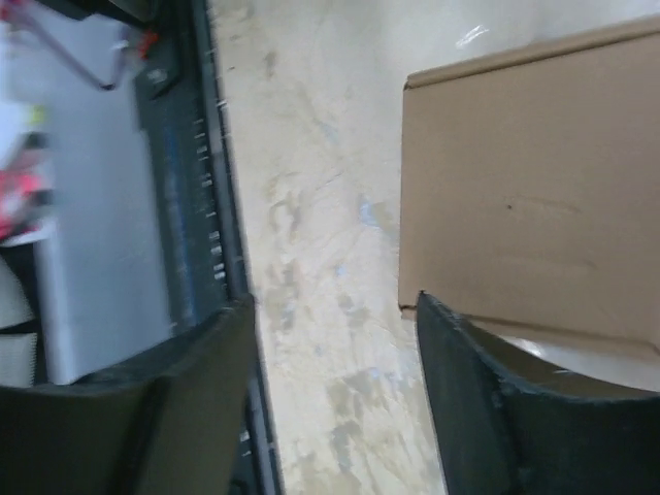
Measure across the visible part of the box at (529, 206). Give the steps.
Real size ≈ 11.0 cm
Opposite edges: (529, 46), (529, 338)
Size in pixels = 338 − 46 = 292 px
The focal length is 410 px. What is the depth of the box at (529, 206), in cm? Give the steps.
Depth = focal length × real size / size in pixels = 410 × 11.0 / 292 = 15.4 cm
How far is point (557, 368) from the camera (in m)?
0.081
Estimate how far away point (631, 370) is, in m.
0.185
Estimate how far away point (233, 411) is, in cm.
11.9
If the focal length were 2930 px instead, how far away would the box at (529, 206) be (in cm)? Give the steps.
Depth = focal length × real size / size in pixels = 2930 × 11.0 / 292 = 110.4 cm
